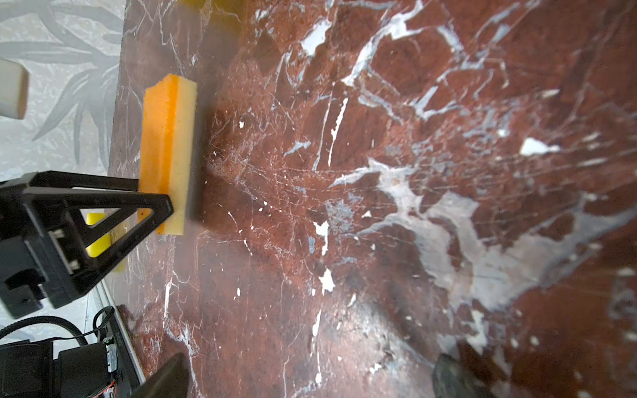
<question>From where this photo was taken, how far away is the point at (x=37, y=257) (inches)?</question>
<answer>The point at (x=37, y=257) sits about 5.7 in away.</answer>
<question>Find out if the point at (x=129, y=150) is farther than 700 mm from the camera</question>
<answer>no</answer>
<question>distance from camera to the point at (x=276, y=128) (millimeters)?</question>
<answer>Roughly 171 mm.</answer>
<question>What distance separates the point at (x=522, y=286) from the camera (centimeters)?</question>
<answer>About 8.4 cm from the camera.</answer>
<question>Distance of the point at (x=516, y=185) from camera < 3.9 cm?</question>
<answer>no</answer>
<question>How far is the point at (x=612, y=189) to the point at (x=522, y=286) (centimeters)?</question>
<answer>Estimated: 3.3 cm.</answer>
